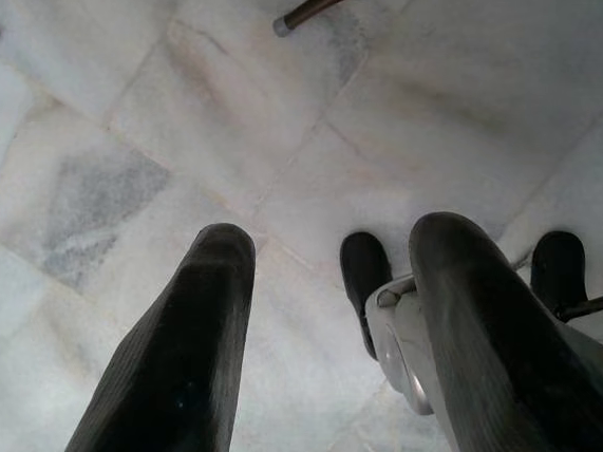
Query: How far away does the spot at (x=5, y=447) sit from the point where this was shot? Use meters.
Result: 0.709
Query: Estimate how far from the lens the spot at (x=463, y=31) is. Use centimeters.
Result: 63.6
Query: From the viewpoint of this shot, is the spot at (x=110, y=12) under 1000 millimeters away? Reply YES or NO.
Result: YES
